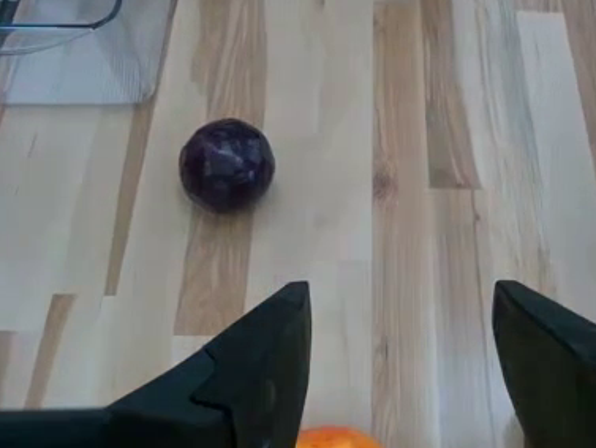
1. Out of pixel (207, 398) and pixel (416, 363), which one is the farther away?
Pixel (416, 363)
2. At what distance from the camera does pixel (558, 231) appear?
14.2 inches
3. Looking at this photo, what's the depth of pixel (260, 32)?
17.9 inches
4. hey which is further back, pixel (37, 173) or pixel (579, 292)
Pixel (37, 173)
5. Not the pixel distance, the real one: how far is pixel (260, 32) from pixel (285, 263)?
8.4 inches
